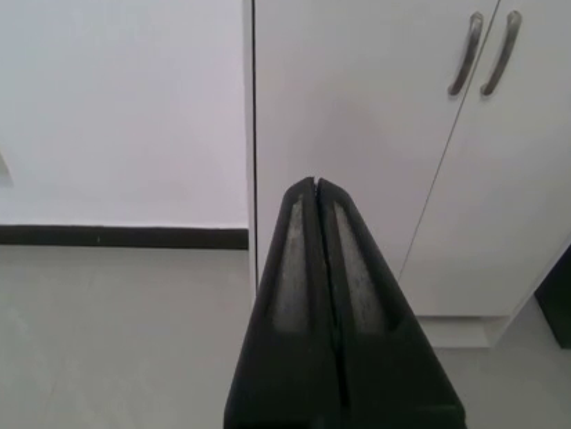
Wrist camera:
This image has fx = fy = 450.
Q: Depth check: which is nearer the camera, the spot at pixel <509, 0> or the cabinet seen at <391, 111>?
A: The spot at pixel <509, 0>
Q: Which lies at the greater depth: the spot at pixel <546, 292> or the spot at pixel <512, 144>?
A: The spot at pixel <546, 292>
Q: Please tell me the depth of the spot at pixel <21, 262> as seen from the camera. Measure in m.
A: 1.051 m
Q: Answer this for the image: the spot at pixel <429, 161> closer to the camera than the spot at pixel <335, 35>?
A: Nope
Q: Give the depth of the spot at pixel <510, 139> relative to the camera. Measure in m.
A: 0.557 m
